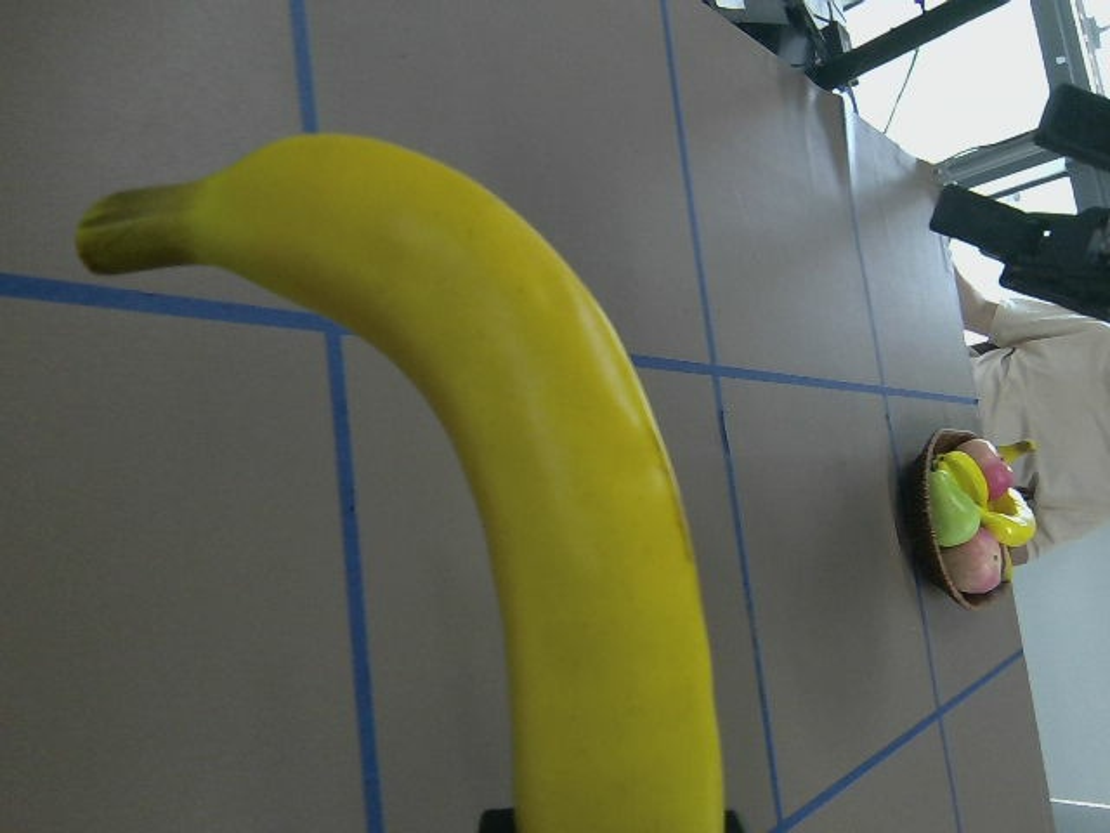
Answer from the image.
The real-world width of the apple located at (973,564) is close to 7.1 centimeters.
